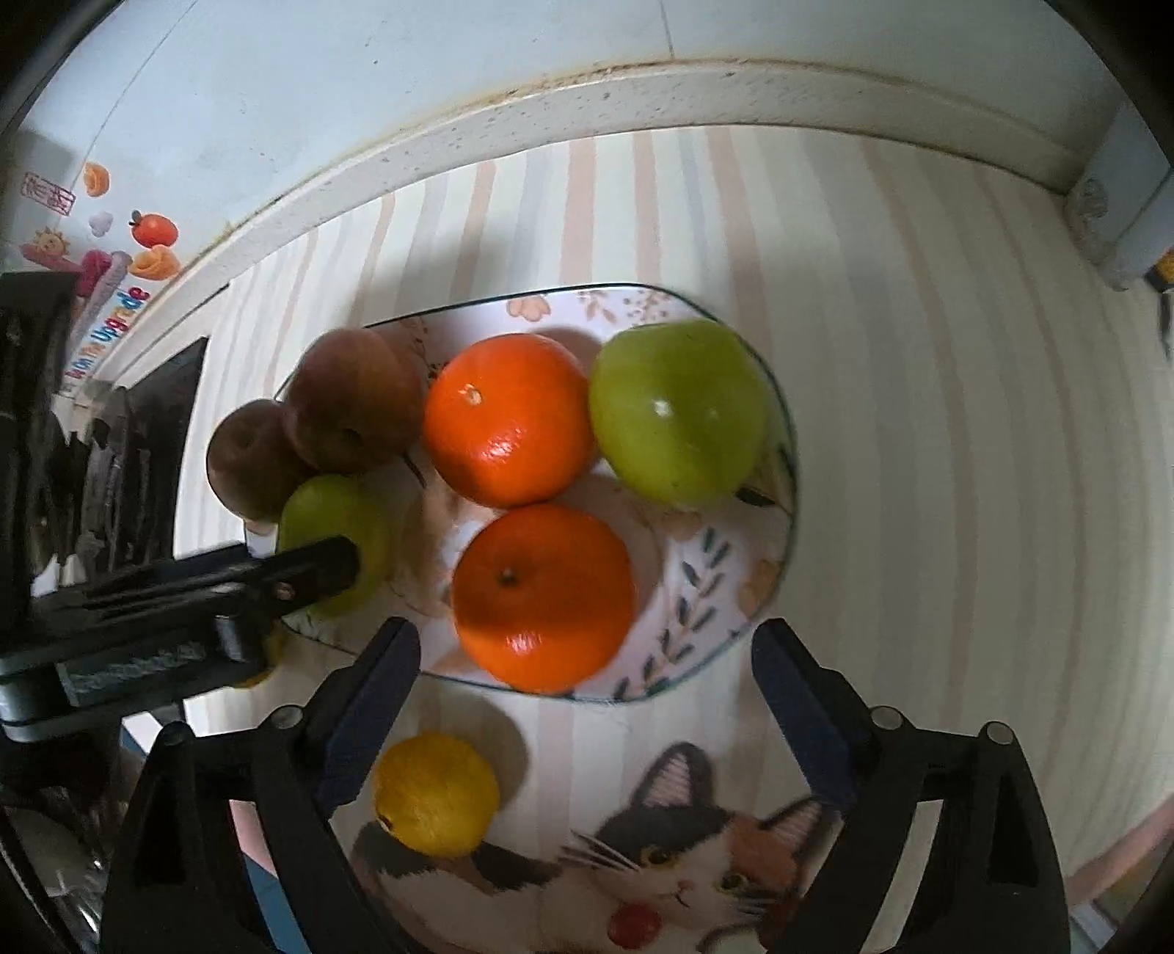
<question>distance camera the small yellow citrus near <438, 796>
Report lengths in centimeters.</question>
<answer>Roughly 14.2 cm.</answer>
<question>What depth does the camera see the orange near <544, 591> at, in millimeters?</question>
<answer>Roughly 128 mm.</answer>
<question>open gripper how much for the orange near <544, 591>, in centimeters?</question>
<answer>Roughly 5.8 cm.</answer>
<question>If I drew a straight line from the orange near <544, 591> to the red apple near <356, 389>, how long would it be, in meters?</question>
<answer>Roughly 0.107 m.</answer>
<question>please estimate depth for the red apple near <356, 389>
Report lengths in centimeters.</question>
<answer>Roughly 15.7 cm.</answer>
